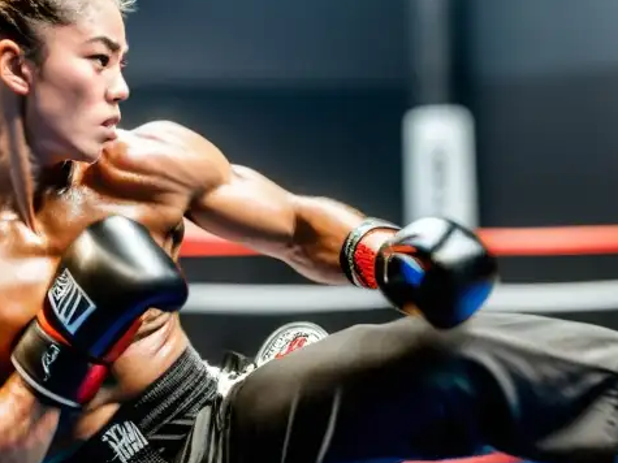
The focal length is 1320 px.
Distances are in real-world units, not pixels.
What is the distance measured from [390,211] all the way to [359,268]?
570 centimetres

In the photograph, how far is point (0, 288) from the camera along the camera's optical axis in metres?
1.83

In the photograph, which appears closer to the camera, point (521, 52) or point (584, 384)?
point (584, 384)

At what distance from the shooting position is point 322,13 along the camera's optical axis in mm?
7359

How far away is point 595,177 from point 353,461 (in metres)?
5.72

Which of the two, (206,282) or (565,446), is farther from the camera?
(206,282)

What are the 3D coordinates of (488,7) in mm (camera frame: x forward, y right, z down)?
(7475, 1015, -1266)

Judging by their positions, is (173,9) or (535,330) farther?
(173,9)

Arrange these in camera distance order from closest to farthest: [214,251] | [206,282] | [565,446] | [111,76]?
[565,446] → [111,76] → [214,251] → [206,282]

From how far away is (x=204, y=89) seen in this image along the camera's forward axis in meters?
7.01

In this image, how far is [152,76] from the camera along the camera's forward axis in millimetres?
6877

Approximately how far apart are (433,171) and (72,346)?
16.1ft

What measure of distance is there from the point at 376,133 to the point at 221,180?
218 inches

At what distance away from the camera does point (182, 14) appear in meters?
6.96

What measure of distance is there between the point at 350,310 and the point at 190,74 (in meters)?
1.56

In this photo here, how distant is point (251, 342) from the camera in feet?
22.1

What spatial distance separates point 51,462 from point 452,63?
19.3 ft

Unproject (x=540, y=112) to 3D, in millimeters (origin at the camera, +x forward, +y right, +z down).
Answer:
(7333, 1290, -662)

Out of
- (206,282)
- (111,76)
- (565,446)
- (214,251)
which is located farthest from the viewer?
(206,282)

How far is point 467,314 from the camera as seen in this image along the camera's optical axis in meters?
1.60

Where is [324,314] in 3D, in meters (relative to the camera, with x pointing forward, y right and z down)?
(7.36, 0.09, 0.46)

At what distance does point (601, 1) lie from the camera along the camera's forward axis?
711cm

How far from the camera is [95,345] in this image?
1635 millimetres
